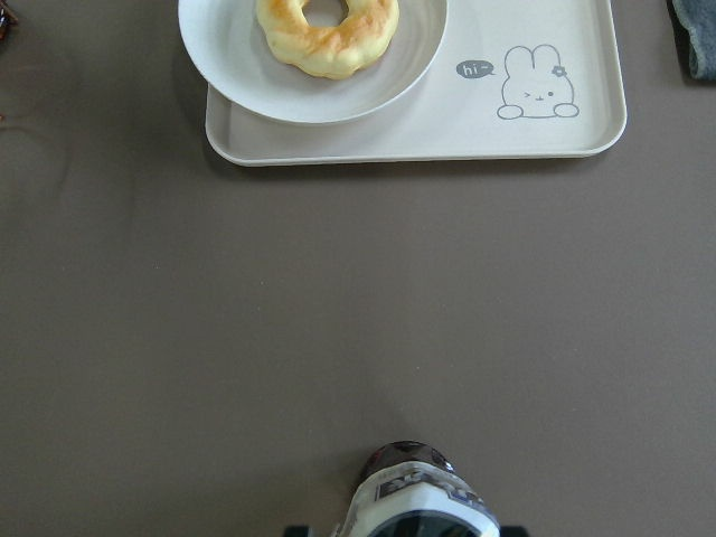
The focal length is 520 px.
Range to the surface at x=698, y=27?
Approx. 0.385 m.
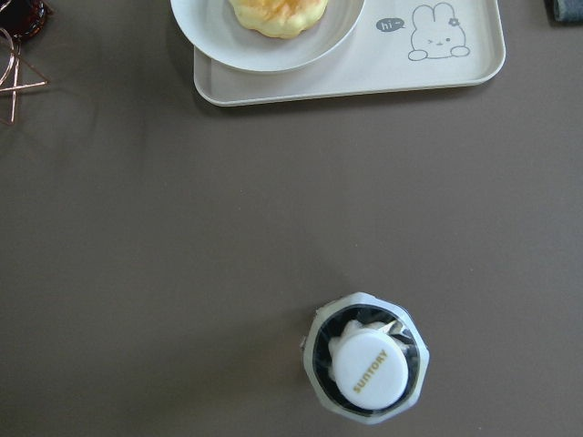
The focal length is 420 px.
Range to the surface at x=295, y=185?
Approx. 0.408 m.
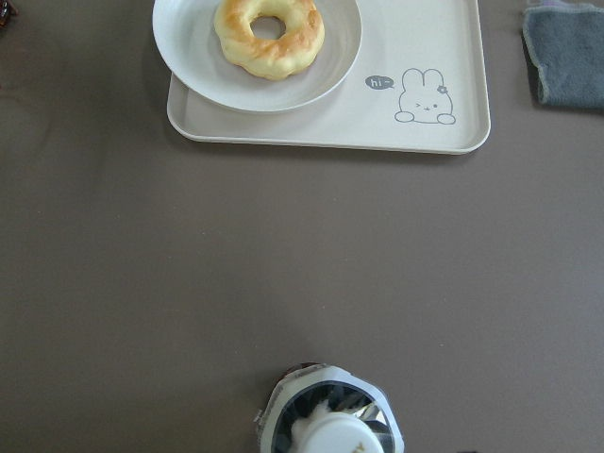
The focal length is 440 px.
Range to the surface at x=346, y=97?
Approx. 0.431 m.
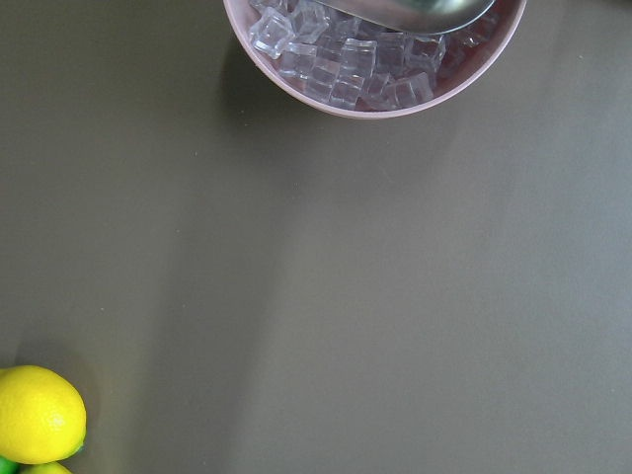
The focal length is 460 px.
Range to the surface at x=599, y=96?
Approx. 0.380 m.
